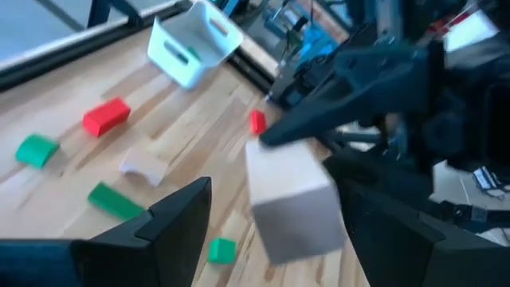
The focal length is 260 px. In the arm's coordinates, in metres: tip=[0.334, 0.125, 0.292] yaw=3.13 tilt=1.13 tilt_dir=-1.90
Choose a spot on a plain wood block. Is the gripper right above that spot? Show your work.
Plain wood block: pixel (292, 199)
Where the gripper would land: (280, 190)
Error right in the picture ≈ -0.008 m (measured parallel to the ground, though from here the point appears right of the landing spot)
Error up in the picture ≈ -0.013 m
Picture right, in the arm's axes = (cos(yaw), sin(yaw)) = (cos(3.13), sin(3.13)) = (-1.000, 0.012)
Picture up, in the arm's axes = (-sin(yaw), cos(yaw)) = (-0.012, -1.000)
Move = error right * picture right + error up * picture up = -0.008 * (-1.000, 0.012) + (-0.013) * (-0.012, -1.000) = (0.008, 0.013) m
Target = tip + move = (0.334, 0.125) + (0.008, 0.013) = (0.342, 0.138) m
Length of the move = sqrt(0.008^2 + 0.013^2) = 0.015 m
Lined up (within 0.02 m)? 0.015 < 0.02, so yes
